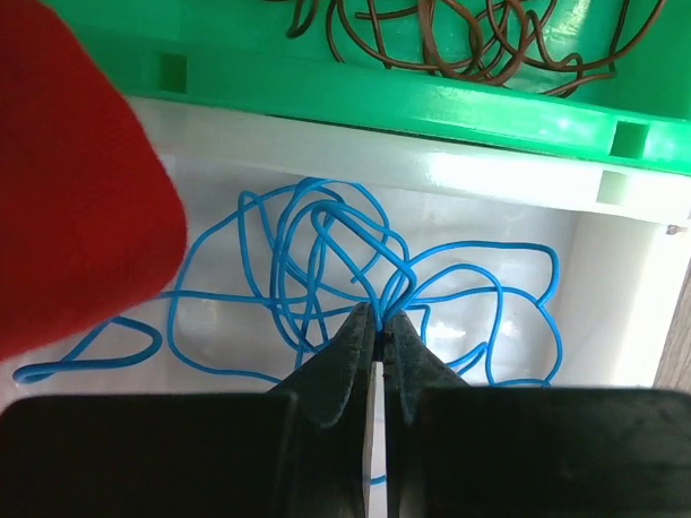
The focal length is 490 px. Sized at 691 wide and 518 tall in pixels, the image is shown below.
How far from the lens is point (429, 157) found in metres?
0.094

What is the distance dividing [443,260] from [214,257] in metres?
0.082

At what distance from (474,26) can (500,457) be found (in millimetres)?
153

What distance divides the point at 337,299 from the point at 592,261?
0.090 meters

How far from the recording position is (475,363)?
0.185 meters

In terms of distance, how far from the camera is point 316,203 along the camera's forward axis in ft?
0.564

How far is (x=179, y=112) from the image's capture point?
0.094 metres

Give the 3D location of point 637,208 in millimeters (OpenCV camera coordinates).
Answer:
(60, -10, 96)

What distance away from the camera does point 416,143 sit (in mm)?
93

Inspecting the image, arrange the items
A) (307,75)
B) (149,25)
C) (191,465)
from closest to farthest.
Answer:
(191,465) < (307,75) < (149,25)

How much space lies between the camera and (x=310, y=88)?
0.091m

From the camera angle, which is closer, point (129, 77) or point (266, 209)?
point (129, 77)

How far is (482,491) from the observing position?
0.030 metres

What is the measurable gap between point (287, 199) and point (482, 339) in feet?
0.293

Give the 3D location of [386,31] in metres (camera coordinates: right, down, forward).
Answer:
(0.013, -0.073, 0.156)

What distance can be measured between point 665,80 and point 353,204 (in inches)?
4.03

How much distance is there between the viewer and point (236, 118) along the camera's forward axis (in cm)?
9.4

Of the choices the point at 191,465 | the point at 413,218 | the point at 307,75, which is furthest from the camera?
the point at 413,218

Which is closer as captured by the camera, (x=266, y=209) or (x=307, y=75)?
(x=307, y=75)

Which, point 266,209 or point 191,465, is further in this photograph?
point 266,209

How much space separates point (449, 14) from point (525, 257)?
0.087 meters

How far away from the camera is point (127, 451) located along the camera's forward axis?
0.034 meters

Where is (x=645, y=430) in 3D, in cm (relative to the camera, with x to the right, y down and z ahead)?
(2.0, 1.2, 3.2)
